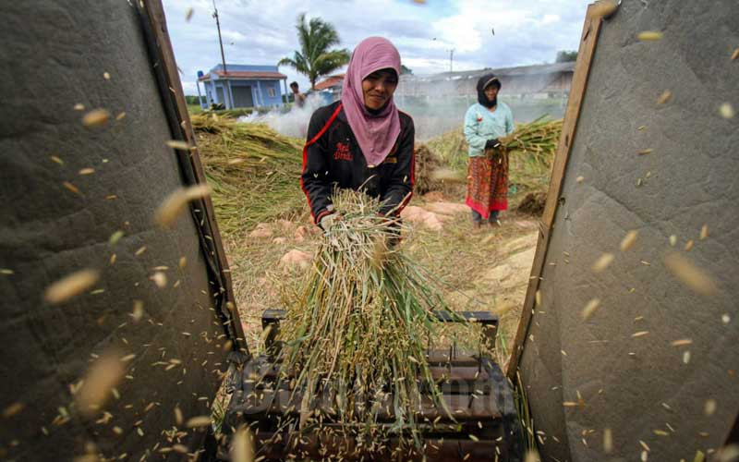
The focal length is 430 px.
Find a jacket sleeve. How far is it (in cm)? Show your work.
Pixel: (316, 170)
Edges: (314, 112), (317, 224)
Apparent size = √((317 − 314)² + (224 − 112)²) = 112 px
Real size ≈ 47.9 cm
Distance = focal length × real size ÷ apparent size = 430 × 47.9 ÷ 112 = 183.9 cm
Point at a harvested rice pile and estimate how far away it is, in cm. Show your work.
Pixel: (361, 326)
Edges: (356, 193), (365, 431)
Apparent size = √((365 − 356)² + (431 − 193)²) = 238 px
Real size ≈ 70.7 cm
Distance = focal length × real size ÷ apparent size = 430 × 70.7 ÷ 238 = 127.7 cm
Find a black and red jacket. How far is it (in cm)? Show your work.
Pixel: (351, 164)
Edges: (303, 152), (413, 176)
Apparent size = √((413 − 303)² + (176 − 152)²) = 113 px
Real size ≈ 48.8 cm
Distance = focal length × real size ÷ apparent size = 430 × 48.8 ÷ 113 = 185.7 cm
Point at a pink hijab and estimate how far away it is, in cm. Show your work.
Pixel: (355, 107)
Edges: (369, 37), (373, 164)
Apparent size = √((373 − 369)² + (164 − 37)²) = 127 px
Real size ≈ 54.6 cm
Distance = focal length × real size ÷ apparent size = 430 × 54.6 ÷ 127 = 184.9 cm
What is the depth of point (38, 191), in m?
0.85
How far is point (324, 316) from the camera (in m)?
1.26
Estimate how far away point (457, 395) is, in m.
1.31
